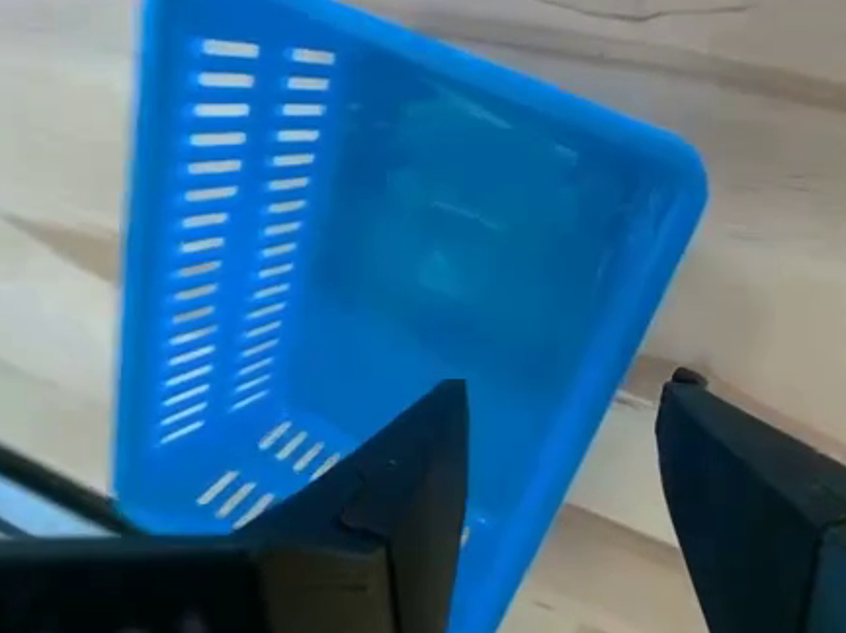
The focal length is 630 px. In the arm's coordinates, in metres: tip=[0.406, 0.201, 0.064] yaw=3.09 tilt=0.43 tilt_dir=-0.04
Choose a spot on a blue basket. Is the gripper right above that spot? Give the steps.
Blue basket: at (411, 223)
Where the gripper would land: (582, 382)
Gap right in the picture ≈ -0.068 m
Gap up in the picture ≈ 0.012 m
Picture right, in the arm's axes = (cos(yaw), sin(yaw)) = (cos(3.09), sin(3.09)) = (-0.999, 0.052)
Picture up, in the arm's axes = (-sin(yaw), cos(yaw)) = (-0.052, -0.999)
Move = gap right × picture right + gap up × picture up = -0.068 × (-0.999, 0.052) + 0.012 × (-0.052, -0.999) = (0.067, -0.016) m
New position = tip + move = (0.406, 0.201) + (0.067, -0.016) = (0.473, 0.185) m
Distance to move = √(0.067² + (-0.016)²) = 0.069 m
Lined up (within 0.02 m)? 0.069 ≥ 0.02, so no
